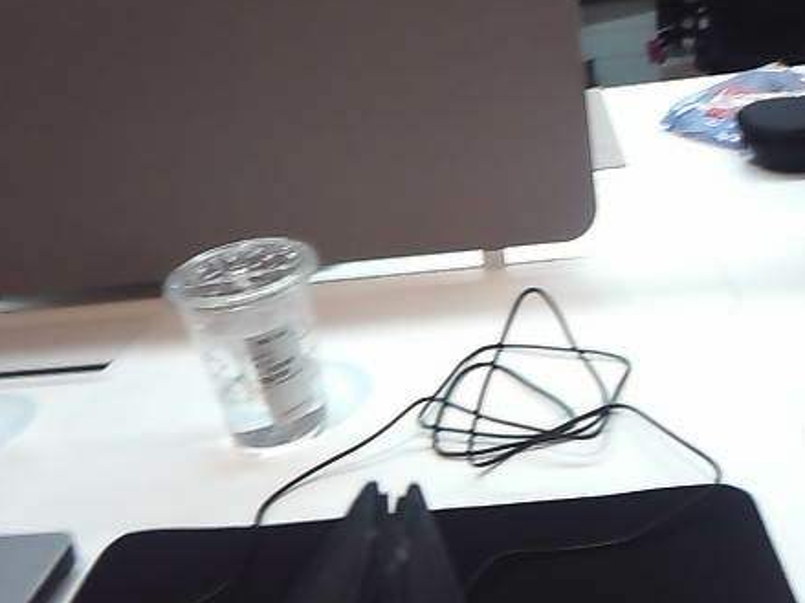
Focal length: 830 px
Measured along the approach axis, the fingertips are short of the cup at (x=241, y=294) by 33cm.
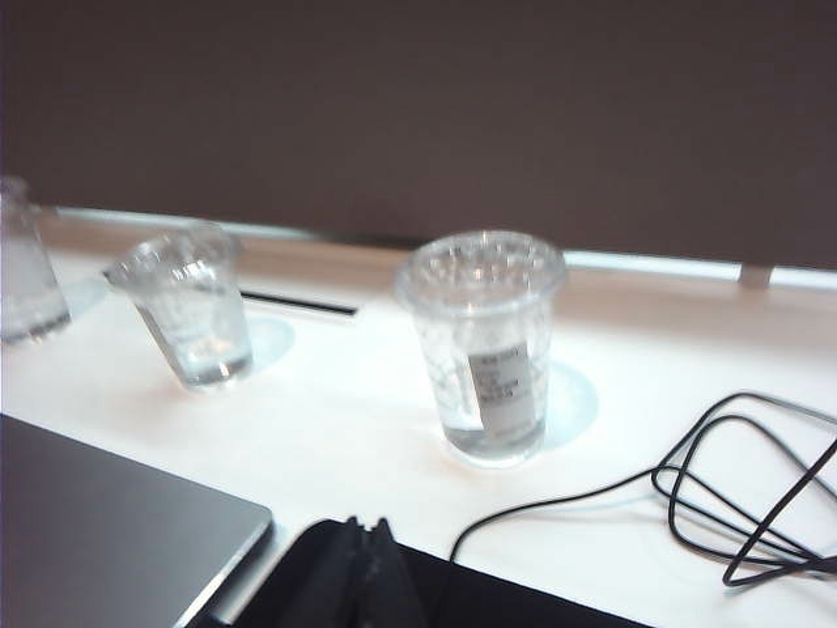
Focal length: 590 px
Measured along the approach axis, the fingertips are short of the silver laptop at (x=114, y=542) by 15cm.
